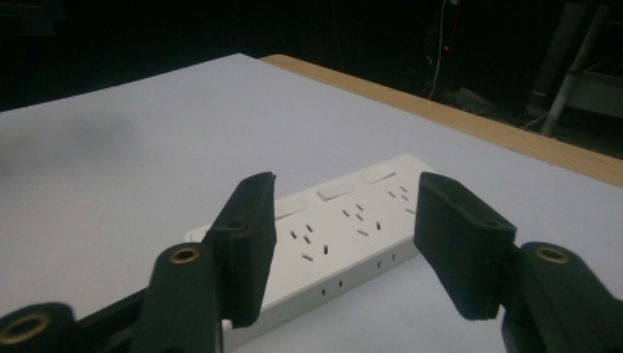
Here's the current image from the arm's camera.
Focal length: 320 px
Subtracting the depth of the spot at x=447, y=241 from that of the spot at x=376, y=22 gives 55.8 in.
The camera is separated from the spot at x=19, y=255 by 9.8 in.
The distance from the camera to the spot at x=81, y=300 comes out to 8.5 in.
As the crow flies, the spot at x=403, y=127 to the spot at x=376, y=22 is 50.9 in.
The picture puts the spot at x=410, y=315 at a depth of 8.0 in.
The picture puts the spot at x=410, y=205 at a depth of 9.8 in.
